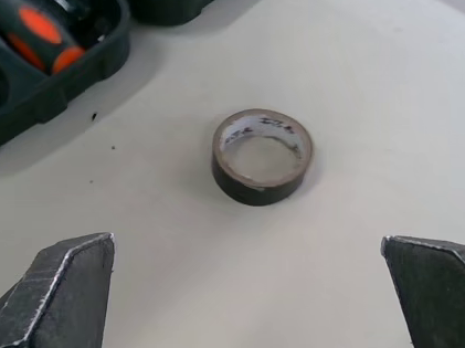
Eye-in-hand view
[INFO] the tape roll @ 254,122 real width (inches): 1.9
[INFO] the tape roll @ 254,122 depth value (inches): 8.7
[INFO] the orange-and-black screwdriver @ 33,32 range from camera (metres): 0.233
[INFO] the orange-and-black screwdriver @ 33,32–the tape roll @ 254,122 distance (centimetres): 12.8
